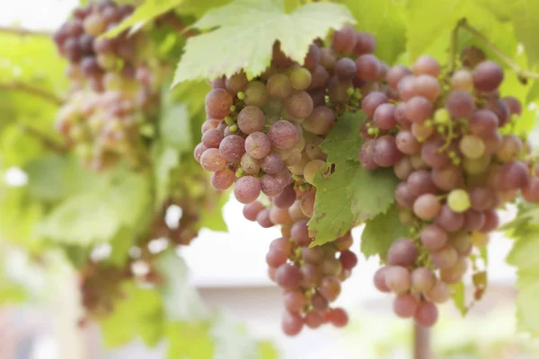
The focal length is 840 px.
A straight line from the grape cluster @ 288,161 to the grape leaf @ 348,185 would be 1.8 in long.
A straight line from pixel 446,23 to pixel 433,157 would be 4.3 in long.
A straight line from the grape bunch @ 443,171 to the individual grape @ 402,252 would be 2.3 in long.
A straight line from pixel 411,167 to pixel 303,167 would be 2.7 in long.
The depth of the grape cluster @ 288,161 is 19.6 in.
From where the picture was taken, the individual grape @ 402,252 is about 20.8 in away.
